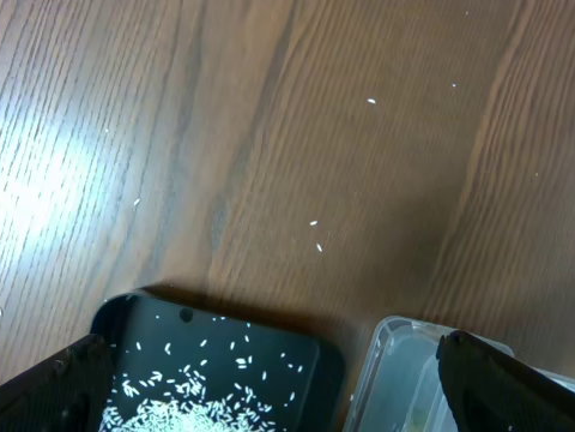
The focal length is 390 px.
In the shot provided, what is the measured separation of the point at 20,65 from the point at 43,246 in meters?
0.13

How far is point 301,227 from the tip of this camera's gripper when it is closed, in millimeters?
229

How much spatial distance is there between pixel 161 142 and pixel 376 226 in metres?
0.19

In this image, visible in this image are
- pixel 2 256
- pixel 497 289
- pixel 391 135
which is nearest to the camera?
pixel 2 256

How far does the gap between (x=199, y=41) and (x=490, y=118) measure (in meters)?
0.26

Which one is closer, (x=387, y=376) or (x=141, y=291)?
(x=141, y=291)

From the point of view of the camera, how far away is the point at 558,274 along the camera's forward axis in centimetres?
37.5

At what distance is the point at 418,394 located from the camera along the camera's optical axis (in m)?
0.35

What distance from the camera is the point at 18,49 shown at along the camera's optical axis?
0.27 meters

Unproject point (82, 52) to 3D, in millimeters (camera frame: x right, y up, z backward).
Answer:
(-152, 121, -280)

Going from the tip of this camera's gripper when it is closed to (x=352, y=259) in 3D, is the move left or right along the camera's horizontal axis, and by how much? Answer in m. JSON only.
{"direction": "right", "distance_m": 0.060}

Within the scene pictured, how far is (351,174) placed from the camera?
0.33m

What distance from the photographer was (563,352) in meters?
0.38

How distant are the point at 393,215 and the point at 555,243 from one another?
6.54 inches

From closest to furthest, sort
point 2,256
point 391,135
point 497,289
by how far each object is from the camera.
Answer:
1. point 2,256
2. point 391,135
3. point 497,289

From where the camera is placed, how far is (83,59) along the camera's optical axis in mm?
281

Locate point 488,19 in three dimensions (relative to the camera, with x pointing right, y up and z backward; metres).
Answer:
(0.175, 0.171, -0.344)

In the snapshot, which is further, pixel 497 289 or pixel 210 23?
pixel 497 289

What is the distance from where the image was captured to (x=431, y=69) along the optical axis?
0.34m

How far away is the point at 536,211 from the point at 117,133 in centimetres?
37.1

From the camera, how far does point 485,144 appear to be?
35.1cm

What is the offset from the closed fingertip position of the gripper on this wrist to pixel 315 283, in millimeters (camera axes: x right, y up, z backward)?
(28, -23, -233)

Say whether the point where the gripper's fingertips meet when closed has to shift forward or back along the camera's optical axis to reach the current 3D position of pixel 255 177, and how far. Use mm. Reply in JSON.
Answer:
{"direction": "forward", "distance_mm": 217}

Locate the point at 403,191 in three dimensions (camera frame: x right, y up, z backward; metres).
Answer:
(0.099, 0.021, -0.338)

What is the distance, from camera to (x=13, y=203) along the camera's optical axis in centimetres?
27.7

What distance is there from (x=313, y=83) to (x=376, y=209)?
11.7 centimetres

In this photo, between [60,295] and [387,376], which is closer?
[60,295]
